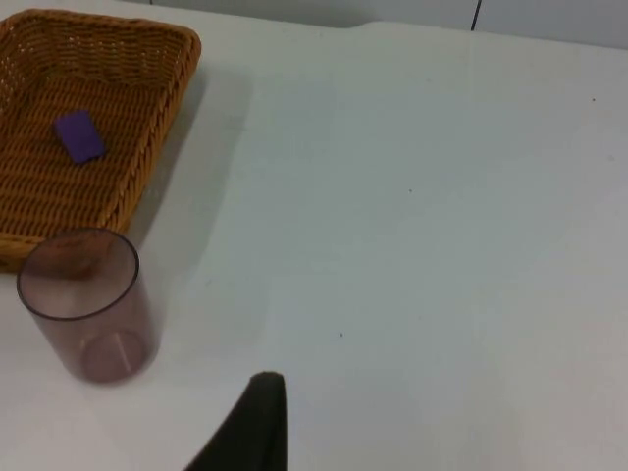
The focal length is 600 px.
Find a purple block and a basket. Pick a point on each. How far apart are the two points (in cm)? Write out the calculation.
Purple block: at (75, 128), depth ≈ 53.2 cm
Basket: at (125, 71), depth ≈ 60.5 cm
Gap across the image ≈ 7.6 cm
Depth gap = 60.5 − 53.2 = 7.3 cm
Straight-line distance = √(gap across the image² + depth gap²) = √(7.6² + 7.3²) = 10.5 cm
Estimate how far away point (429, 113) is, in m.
0.622
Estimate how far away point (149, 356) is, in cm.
42.1
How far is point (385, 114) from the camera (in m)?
0.618
